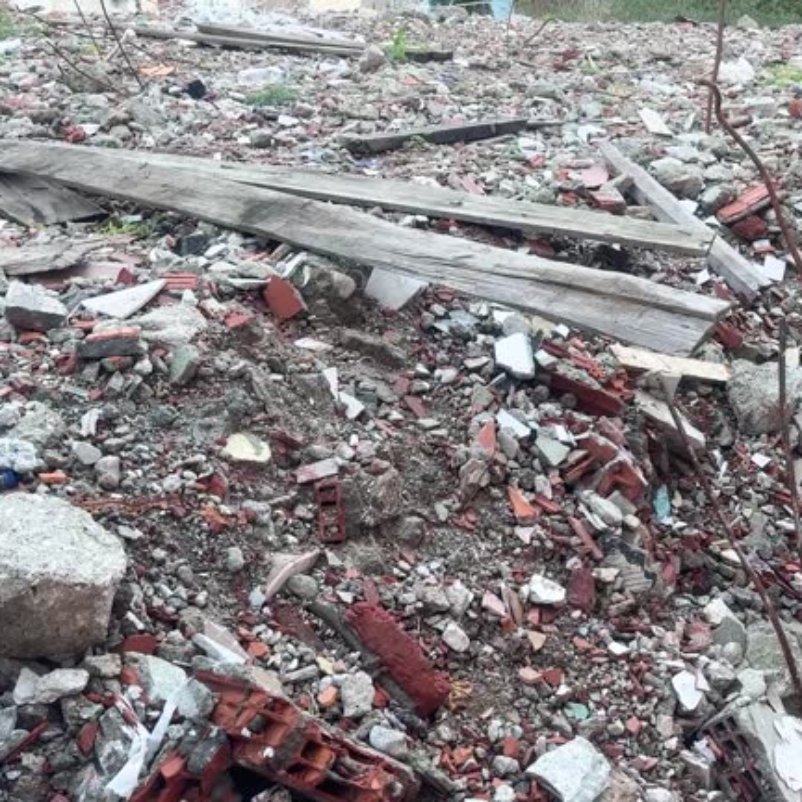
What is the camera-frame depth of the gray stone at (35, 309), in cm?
319.9
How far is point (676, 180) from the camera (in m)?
5.043
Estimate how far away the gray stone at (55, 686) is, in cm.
221.7
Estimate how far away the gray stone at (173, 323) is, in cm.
319.3
